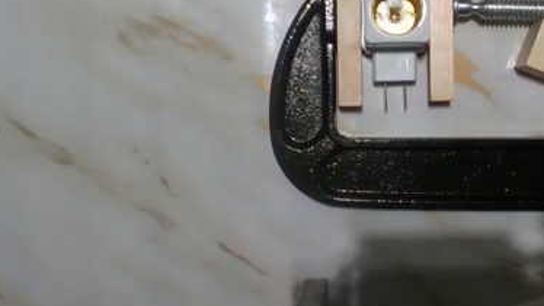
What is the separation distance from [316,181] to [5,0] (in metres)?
0.230

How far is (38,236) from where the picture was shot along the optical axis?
1.477 ft

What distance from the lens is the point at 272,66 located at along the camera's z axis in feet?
1.396

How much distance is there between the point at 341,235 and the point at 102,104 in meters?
0.175

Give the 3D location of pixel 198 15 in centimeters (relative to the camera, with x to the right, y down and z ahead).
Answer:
(-4.7, -8.9, 42.9)

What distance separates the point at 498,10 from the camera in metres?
0.390

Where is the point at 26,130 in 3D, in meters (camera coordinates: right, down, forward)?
(-0.156, -0.015, 0.447)

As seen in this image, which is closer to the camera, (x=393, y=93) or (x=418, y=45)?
(x=418, y=45)

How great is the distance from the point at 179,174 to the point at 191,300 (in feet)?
0.270

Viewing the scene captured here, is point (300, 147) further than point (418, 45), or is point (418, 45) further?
point (300, 147)

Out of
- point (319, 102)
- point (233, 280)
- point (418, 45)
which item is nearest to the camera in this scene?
point (418, 45)

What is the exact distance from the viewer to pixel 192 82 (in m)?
0.432

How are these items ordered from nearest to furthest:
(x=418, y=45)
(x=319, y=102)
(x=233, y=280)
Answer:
(x=418, y=45)
(x=319, y=102)
(x=233, y=280)

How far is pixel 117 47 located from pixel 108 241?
12.5 cm

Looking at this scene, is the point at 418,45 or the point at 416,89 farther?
the point at 416,89

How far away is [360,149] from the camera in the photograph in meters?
0.411

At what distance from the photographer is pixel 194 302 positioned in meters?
0.441

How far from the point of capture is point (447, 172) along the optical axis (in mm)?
405

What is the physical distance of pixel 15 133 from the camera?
448 millimetres

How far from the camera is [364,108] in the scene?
1.375 ft

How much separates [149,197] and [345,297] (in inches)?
5.62

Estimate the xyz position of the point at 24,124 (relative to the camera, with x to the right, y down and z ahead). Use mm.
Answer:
(-158, -19, 447)

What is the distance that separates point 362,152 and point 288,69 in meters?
0.070
